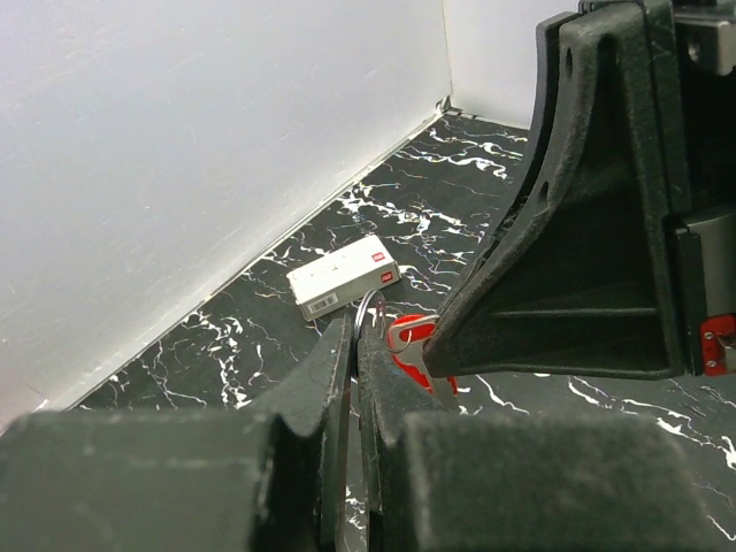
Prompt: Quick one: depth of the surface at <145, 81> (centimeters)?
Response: It's 46.3 centimeters away.

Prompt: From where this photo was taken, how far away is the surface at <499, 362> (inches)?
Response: Estimated at 6.2 inches.

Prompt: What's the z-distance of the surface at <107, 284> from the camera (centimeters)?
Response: 50.5 centimeters from the camera.

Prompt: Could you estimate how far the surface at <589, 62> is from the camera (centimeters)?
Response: Estimated at 9.4 centimeters.

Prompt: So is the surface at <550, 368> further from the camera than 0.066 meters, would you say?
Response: yes

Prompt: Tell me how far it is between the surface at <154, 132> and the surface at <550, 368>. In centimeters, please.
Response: ~48.0 centimeters

